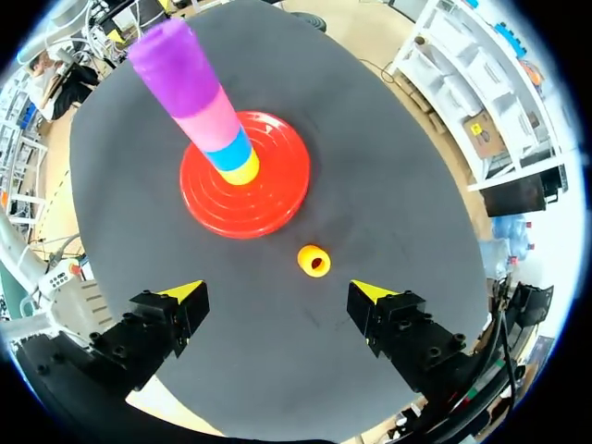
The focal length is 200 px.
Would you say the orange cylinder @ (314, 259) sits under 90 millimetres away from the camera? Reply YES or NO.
NO

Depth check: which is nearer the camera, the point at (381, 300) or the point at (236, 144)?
point at (381, 300)

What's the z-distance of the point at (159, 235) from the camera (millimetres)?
242

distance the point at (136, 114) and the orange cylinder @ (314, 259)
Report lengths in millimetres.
411

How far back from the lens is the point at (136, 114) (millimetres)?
263

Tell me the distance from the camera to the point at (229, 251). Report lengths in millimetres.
240

